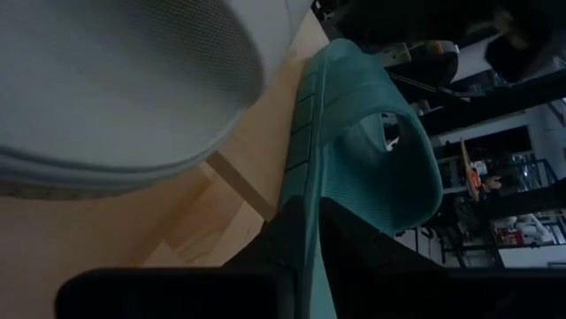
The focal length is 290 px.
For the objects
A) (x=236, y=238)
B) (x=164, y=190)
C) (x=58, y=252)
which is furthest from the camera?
(x=236, y=238)

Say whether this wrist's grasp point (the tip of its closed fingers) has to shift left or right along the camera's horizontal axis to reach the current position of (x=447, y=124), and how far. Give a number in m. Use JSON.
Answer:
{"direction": "right", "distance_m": 0.286}

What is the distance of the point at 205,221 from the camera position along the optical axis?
0.289 meters

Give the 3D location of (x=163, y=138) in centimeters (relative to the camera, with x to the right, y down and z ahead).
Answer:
(-3.2, -0.6, 7.5)

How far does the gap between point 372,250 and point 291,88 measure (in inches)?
6.06

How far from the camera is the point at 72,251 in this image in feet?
0.640

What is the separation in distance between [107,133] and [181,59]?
25 millimetres

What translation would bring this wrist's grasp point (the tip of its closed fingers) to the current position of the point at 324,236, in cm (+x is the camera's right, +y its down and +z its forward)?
(0.3, 0.5, -1.7)

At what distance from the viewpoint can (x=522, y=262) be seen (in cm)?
396.6

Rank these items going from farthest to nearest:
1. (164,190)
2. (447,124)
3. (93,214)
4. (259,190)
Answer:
(447,124) → (164,190) → (93,214) → (259,190)

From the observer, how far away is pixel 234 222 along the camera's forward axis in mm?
320

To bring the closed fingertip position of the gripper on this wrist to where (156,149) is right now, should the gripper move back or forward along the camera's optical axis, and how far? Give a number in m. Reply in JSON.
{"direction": "back", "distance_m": 0.036}

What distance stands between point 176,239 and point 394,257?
0.780 feet

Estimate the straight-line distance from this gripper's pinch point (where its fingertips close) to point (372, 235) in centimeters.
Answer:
3.9

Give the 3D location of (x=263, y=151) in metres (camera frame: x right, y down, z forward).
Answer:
(-0.011, -0.005, 0.155)

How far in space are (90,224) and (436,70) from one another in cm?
211.2

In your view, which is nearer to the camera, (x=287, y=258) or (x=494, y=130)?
(x=287, y=258)

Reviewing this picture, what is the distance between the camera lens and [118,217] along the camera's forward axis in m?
0.224

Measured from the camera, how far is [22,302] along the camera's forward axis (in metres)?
0.170

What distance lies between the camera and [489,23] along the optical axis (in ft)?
0.635

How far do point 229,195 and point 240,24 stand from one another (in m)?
0.264

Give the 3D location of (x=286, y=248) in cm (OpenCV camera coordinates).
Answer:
(0.0, 2.0, 6.6)

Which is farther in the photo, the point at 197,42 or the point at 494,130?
the point at 494,130

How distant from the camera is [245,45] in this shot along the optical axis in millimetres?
80

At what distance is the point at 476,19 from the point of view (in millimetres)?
198

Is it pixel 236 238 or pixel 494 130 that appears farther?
pixel 494 130

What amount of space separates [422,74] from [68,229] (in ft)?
6.860
